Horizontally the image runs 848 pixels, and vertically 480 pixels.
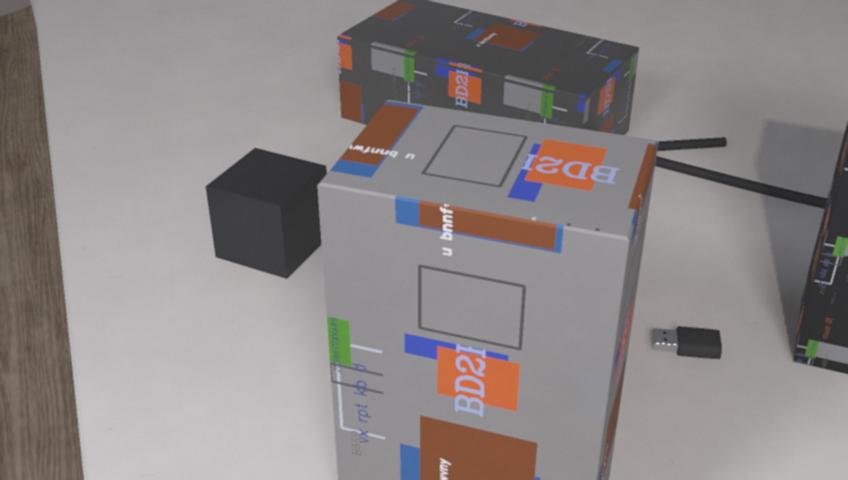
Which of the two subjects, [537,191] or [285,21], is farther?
[285,21]

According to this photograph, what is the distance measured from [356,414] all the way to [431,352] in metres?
0.048

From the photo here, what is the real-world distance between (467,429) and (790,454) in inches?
6.91

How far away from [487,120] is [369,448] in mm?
131

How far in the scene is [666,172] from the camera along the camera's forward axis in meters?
0.657

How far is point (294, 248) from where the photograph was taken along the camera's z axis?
559 millimetres

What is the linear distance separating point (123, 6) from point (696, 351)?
2.040 ft

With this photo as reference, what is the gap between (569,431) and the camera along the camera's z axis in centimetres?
34.6

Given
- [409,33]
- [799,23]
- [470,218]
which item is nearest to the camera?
[470,218]

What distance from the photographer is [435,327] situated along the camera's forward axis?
34.0 cm

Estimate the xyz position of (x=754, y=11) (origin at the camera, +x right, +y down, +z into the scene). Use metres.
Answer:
(0.289, -0.200, 0.886)

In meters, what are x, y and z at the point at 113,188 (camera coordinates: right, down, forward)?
(-0.197, -0.033, 0.641)

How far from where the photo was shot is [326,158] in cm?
67.2

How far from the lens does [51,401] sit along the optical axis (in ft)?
4.677

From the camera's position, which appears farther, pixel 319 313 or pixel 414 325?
pixel 319 313

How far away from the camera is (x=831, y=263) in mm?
466

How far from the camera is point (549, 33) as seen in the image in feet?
2.251
